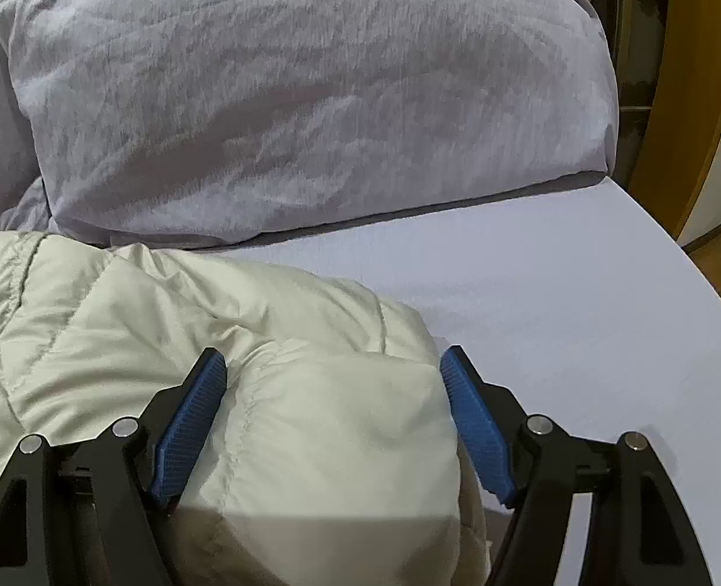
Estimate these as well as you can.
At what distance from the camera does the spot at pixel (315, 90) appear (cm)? It's roughly 19.4 centimetres from the lens.
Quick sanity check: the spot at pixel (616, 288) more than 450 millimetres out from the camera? No
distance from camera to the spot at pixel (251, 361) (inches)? The depth is 4.6 inches.
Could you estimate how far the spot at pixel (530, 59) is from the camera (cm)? 21.1 centimetres.
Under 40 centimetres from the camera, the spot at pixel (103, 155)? Yes
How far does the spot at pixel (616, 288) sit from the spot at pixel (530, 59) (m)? 0.176 metres
